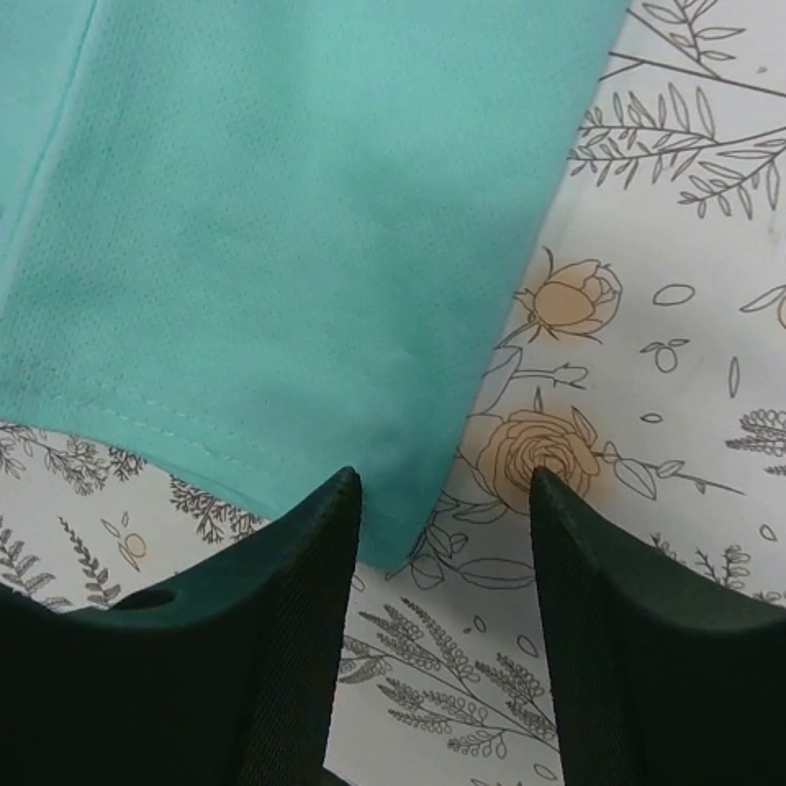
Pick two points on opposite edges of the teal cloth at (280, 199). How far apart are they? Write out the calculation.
True span ≈ 11.0 cm
Opposite edges: (50, 111), (512, 288)
Span in pixels = √((512 − 50)² + (288 − 111)²) = 495 px
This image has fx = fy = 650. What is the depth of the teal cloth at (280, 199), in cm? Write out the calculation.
Distance from the camera = focal length × true span ÷ span in pixels = 650 × 11.0 ÷ 495 = 14.4 cm
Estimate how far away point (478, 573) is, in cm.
16.2
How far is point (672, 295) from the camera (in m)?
0.137
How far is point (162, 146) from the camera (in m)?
0.144
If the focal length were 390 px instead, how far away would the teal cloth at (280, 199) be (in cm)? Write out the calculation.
Distance from the camera = focal length × true span ÷ span in pixels = 390 × 11.0 ÷ 495 = 8.7 cm
